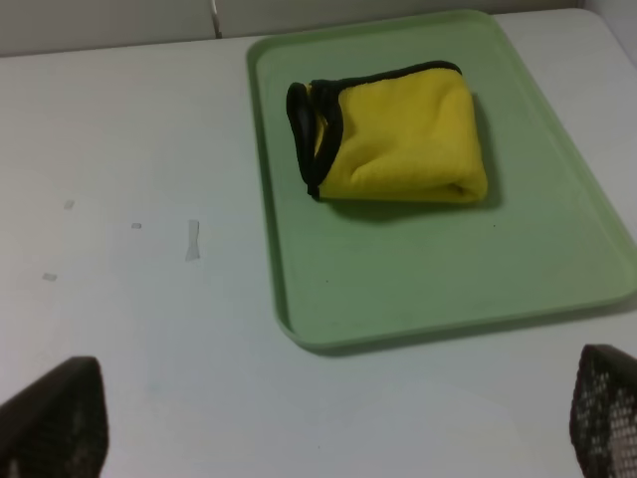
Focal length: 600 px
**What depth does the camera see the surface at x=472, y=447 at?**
around 376 mm

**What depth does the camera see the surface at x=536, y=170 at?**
around 521 mm

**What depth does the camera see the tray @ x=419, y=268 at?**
around 460 mm

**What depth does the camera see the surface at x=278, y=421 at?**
around 388 mm

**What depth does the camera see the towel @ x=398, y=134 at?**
around 492 mm

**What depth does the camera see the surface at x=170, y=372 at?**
around 412 mm

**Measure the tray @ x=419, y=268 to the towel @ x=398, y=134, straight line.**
around 112 mm

